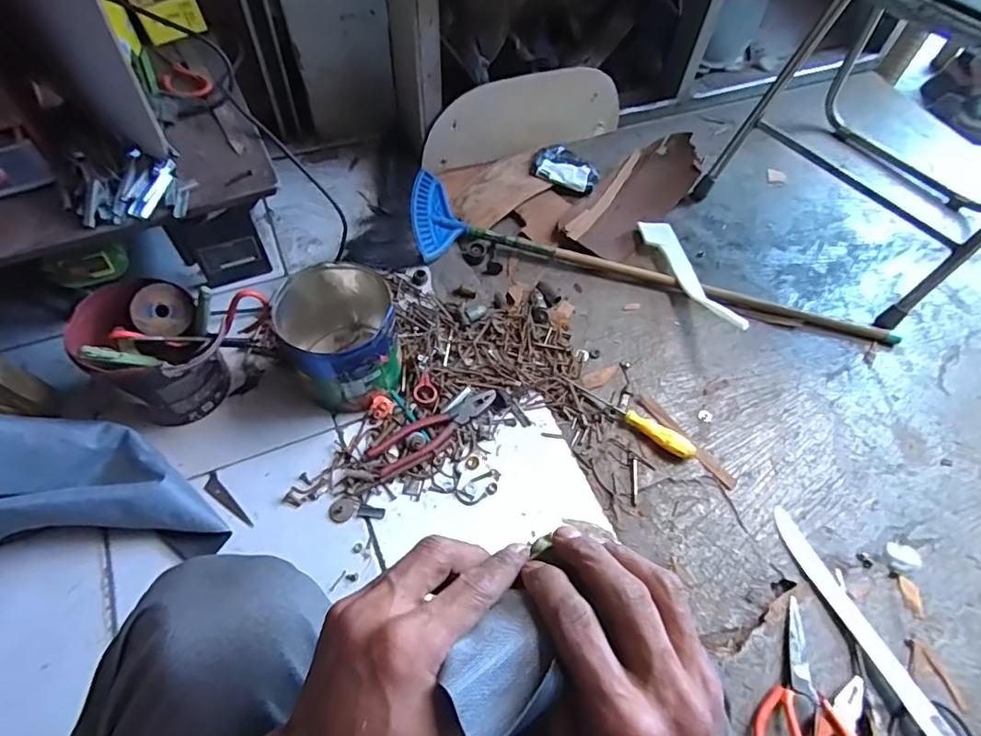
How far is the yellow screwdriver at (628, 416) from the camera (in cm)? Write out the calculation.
Edge pixels: (564, 377), (694, 457)
Physical span across the view ≈ 22.8 cm
Span in pixels = sqrt((694 - 564)^2 + (457 - 377)^2) = 153 px
Focal length ≈ 540 px
Distance from the camera = focal length * physical span / span in pixels = 540 * 22.8 / 153 = 80.5 cm
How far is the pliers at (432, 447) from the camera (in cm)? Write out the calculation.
Edge pixels: (379, 471), (495, 398)
Physical span across the view ≈ 19.1 cm
Span in pixels = sqrt((495 - 379)^2 + (471 - 398)^2) = 137 px
Distance from the camera = focal length * physical span / span in pixels = 540 * 19.1 / 137 = 75.3 cm
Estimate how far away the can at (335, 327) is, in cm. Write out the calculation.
Edge pixels: (339, 262), (339, 411)
Physical span across the view ≈ 20.4 cm
Span in pixels = 411 - 262 = 149 px
Distance from the camera = focal length * physical span / span in pixels = 540 * 20.4 / 149 = 73.9 cm
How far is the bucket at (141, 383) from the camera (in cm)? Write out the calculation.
Edge pixels: (89, 294), (204, 417)
Physical span across the view ≈ 22.2 cm
Span in pixels = sqrt((204 - 89)^2 + (417 - 294)^2) = 168 px
Distance from the camera = focal length * physical span / span in pixels = 540 * 22.2 / 168 = 71.4 cm
